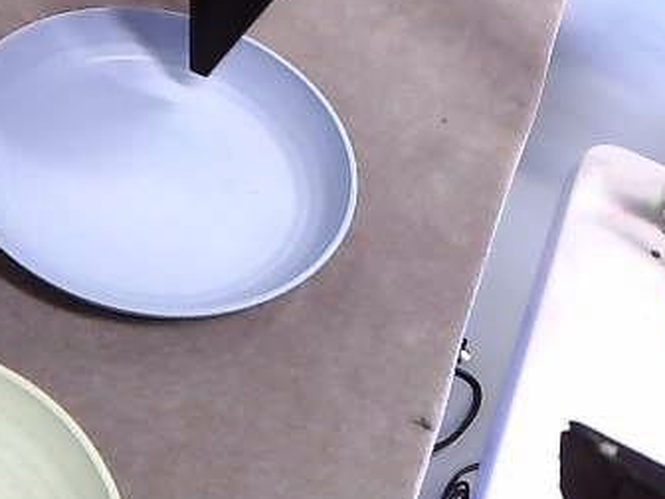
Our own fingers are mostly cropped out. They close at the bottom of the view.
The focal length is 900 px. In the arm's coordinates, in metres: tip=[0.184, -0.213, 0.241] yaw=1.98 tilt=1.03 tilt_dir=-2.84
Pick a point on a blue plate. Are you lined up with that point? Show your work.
Blue plate: at (135, 175)
Going straight down, the gripper lands: below the picture
Offset right in the picture ≈ -0.024 m
Offset up in the picture ≈ 0.268 m
Picture right, in the arm's axes = (cos(yaw), sin(yaw)) = (cos(1.98), sin(1.98)) = (-0.398, 0.917)
Picture up, in the arm's axes = (-sin(yaw), cos(yaw)) = (-0.917, -0.398)
Move = offset right · picture right + offset up · picture up = -0.024 · (-0.398, 0.917) + 0.268 · (-0.917, -0.398) = (-0.236, -0.129) m
Goal = tip + move = (0.184, -0.213) + (-0.236, -0.129) = (-0.052, -0.342) m
Distance to move = √((-0.236)² + (-0.129)²) = 0.269 m
Lined up (within 0.02 m)? 0.269 ≥ 0.02, so no
